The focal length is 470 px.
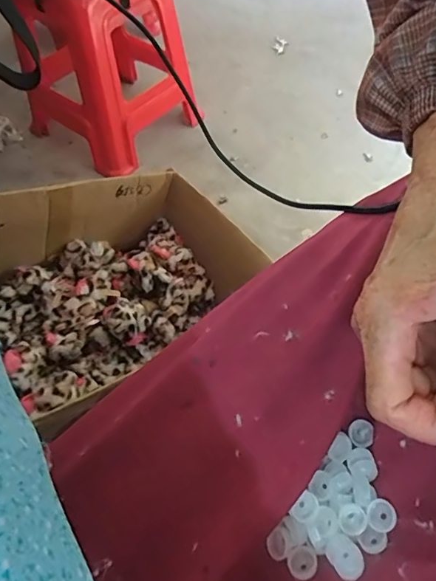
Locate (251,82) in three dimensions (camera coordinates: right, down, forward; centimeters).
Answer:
(11.9, -74.7, 161.3)

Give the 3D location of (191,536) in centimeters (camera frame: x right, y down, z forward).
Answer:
(-1.3, 13.1, 27.5)

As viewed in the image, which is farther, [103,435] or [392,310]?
[103,435]

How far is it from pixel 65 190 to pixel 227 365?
64.5 cm

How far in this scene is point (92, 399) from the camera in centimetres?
60.5

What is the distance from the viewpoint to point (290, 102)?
4.870 feet

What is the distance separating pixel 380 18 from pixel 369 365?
10.26 inches

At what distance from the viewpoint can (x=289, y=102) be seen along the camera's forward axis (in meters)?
1.48

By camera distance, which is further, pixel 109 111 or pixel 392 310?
pixel 109 111

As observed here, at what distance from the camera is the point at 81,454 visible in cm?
30.3

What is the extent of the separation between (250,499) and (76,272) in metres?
0.71

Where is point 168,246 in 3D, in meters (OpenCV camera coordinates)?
(-0.098, -0.090, 0.952)

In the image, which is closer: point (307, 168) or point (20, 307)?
point (20, 307)

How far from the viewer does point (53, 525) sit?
15.5cm

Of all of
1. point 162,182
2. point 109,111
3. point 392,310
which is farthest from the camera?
point 109,111

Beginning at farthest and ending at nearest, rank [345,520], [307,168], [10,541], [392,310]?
[307,168] > [345,520] > [392,310] > [10,541]

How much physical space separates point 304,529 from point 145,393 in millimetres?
126

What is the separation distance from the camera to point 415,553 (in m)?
0.27

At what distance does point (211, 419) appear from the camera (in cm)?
30.0

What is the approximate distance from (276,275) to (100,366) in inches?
22.65

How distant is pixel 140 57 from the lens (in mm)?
1517

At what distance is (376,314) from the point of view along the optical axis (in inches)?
8.25

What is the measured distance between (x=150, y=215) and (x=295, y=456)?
788 millimetres
